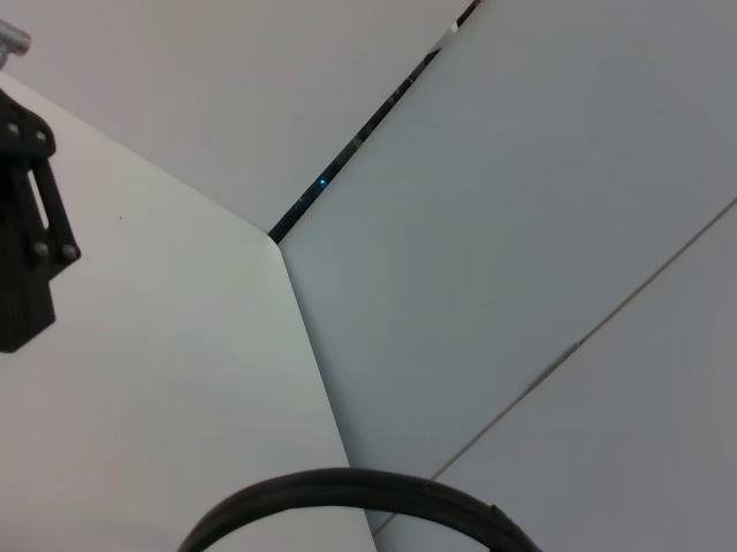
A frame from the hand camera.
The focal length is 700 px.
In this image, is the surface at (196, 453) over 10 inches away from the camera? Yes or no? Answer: Yes.
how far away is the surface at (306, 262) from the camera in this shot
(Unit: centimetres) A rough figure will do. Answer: Approximately 79 centimetres.
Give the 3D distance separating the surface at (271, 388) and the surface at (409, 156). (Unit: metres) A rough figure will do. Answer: Approximately 0.29 metres.
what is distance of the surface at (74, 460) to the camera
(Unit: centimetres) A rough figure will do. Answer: Approximately 37 centimetres.
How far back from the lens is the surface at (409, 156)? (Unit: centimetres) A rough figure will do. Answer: Approximately 72 centimetres.
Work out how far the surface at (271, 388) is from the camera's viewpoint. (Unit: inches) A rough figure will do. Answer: Approximately 23 inches.
